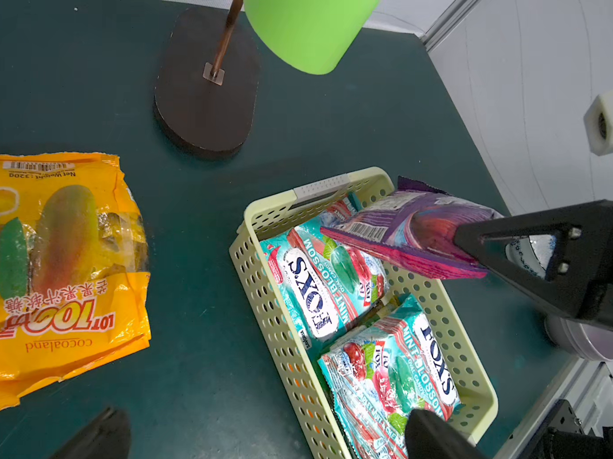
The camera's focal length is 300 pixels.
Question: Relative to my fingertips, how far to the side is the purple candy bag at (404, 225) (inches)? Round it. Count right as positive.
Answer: 4

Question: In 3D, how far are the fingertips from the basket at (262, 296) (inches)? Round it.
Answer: 8

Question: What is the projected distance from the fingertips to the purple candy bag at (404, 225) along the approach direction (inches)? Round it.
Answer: 7

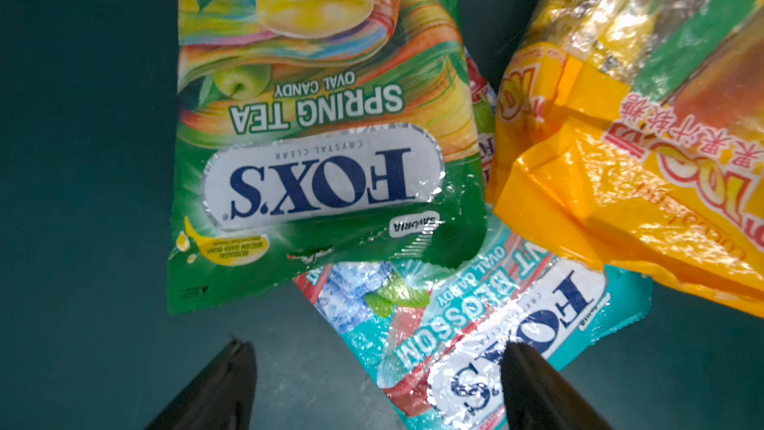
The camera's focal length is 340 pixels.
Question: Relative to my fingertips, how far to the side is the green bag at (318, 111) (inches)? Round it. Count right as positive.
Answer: -1

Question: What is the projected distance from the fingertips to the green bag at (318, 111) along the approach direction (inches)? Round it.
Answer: 3

